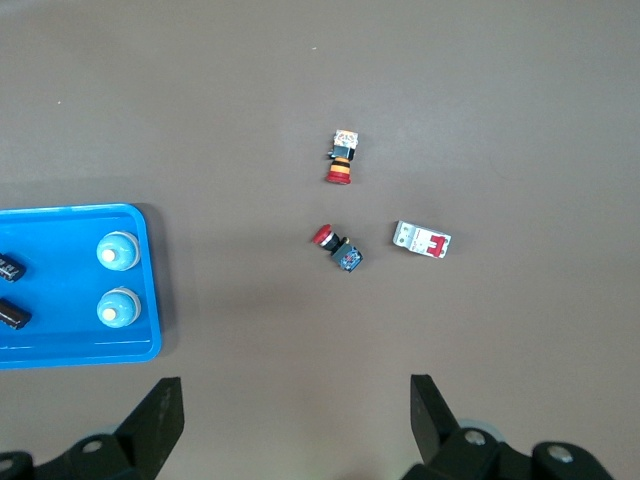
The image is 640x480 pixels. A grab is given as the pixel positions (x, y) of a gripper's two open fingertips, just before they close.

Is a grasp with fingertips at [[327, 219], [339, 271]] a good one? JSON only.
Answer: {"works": true}

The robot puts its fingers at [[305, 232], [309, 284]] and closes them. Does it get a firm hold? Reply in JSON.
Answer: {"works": false, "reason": "misses"}

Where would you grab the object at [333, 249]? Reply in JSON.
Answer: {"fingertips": [[326, 258], [351, 233]]}

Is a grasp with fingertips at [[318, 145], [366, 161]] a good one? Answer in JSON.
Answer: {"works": true}

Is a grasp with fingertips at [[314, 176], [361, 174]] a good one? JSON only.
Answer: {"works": true}

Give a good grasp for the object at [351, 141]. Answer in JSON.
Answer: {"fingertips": [[323, 154], [358, 160]]}

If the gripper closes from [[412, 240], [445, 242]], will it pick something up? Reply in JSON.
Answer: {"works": false, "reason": "too_narrow"}

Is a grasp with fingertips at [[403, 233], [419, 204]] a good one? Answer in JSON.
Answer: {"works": false, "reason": "finger_hits_object"}

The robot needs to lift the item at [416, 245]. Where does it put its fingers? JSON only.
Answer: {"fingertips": [[415, 256], [426, 221]]}

